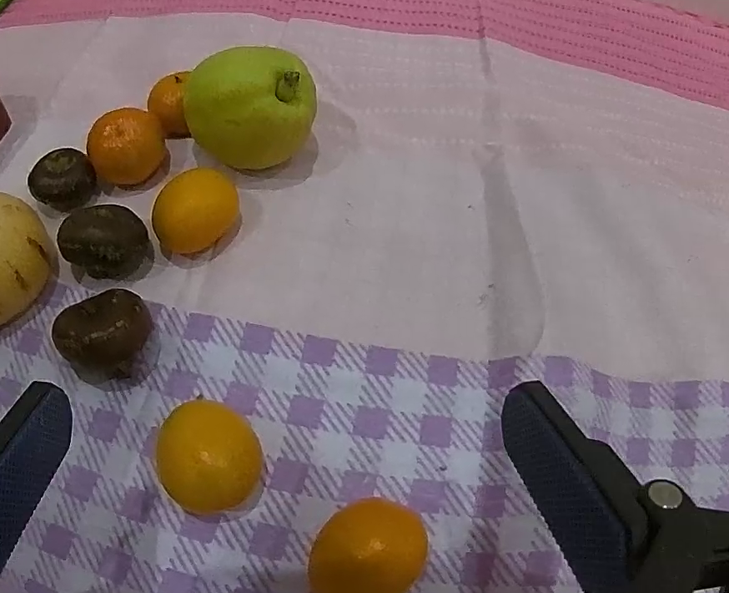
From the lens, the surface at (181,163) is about 25.1 centimetres away.
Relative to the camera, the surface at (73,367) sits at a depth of 19.0 centimetres.
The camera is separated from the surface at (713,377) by 20.5 centimetres.
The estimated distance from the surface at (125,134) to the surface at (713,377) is 30.8 centimetres.
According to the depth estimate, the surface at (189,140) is 25.8 centimetres from the camera.
